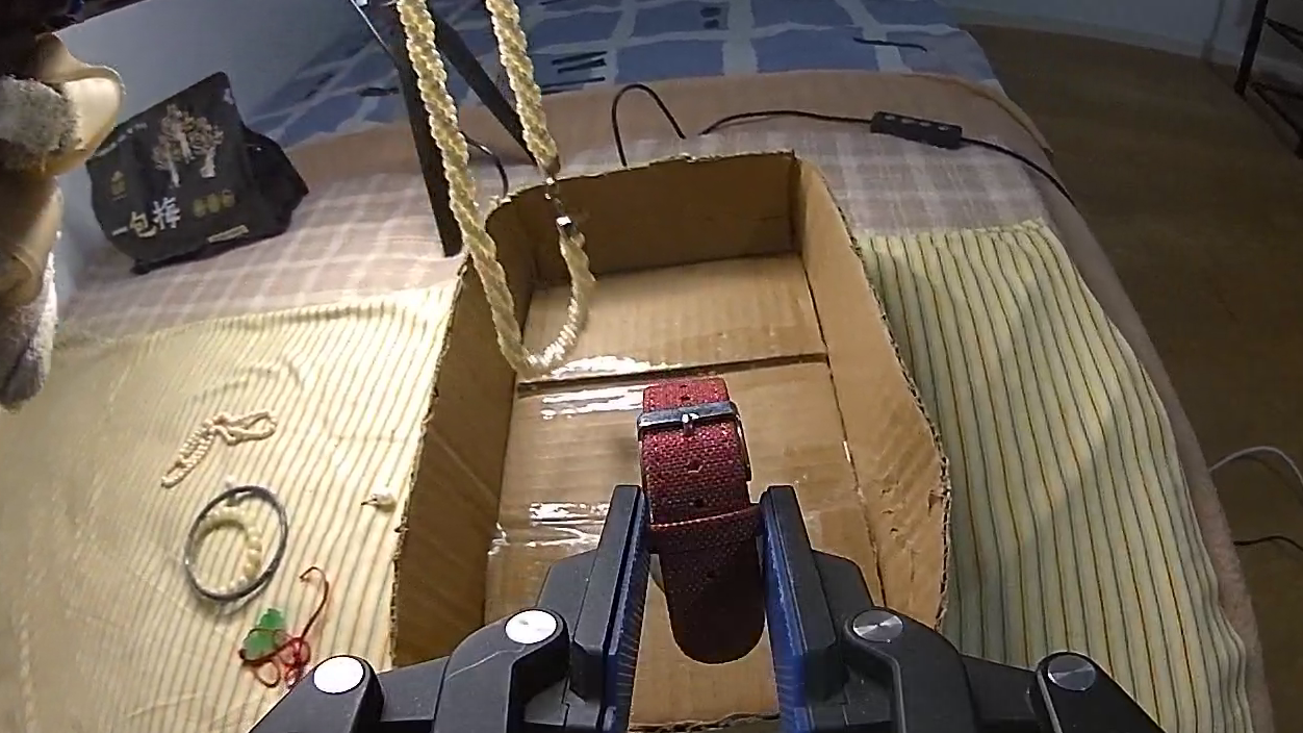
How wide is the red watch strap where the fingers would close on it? around 1.9 centimetres
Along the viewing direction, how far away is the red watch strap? around 10.9 centimetres
